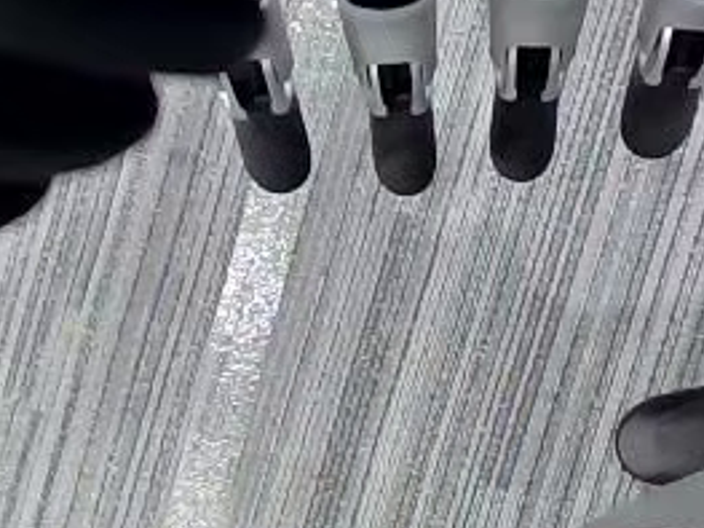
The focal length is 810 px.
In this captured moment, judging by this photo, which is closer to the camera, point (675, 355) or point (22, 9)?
point (22, 9)

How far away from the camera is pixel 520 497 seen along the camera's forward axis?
57.2cm

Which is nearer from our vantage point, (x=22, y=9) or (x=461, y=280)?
(x=22, y=9)

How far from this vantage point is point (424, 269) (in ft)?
2.047

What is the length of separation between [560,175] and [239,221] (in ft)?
0.881

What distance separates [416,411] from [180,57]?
1.836 ft

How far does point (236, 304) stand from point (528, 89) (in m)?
0.542

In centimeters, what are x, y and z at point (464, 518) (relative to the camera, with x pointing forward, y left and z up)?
(58.5, -8.4, -18.9)

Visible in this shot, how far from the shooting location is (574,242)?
58.4 centimetres

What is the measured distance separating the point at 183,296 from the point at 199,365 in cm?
6.2

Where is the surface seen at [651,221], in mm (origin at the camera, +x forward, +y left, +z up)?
(567, -213, 30)

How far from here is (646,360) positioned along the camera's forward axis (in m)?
0.554

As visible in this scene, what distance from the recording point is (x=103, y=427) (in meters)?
0.716

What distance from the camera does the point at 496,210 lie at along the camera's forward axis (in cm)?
60.9

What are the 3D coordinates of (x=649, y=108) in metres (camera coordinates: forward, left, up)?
(0.159, -0.059, 0.030)

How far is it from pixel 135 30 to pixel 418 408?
1.848 ft

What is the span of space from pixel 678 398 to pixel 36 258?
0.572 meters

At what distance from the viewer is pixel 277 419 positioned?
654 millimetres

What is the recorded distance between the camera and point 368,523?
61.3cm

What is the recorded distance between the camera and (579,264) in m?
0.581
